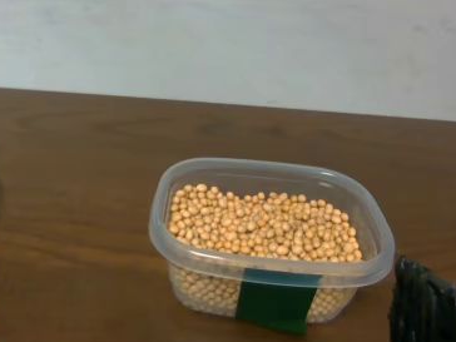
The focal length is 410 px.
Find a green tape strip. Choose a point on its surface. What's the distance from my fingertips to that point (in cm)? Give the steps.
Where the fingertips would meet: pixel (181, 311), depth: about 9.5 cm
Green tape strip: pixel (274, 303), depth: about 26.7 cm
Forward = object depth - fingertip depth = 26.7 - 9.5 = 17.2 cm
Right of the fingertips: about 6.1 cm
Down from the fingertips: about 5.9 cm
Total distance = sqrt(forward^2 + right^2 + down^2) = sqrt(17.2^2 + 6.1^2 + 5.9^2) = 19.2 cm
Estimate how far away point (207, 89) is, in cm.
61.2
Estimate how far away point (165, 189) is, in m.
0.303
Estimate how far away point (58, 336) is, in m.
0.275
